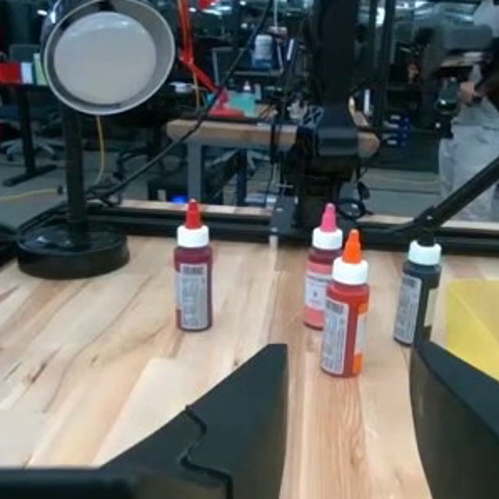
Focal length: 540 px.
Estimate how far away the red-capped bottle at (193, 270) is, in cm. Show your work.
Physical size ≈ 12.0 cm
Edges: (193, 201), (193, 331)
Size in pixels = 331 - 201 = 130 px
Distance from the camera = focal length · physical size / size in pixels = 540 · 12.0 / 130 = 49.8 cm
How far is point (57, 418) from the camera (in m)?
0.38
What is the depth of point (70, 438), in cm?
35.5
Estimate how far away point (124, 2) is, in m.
0.50
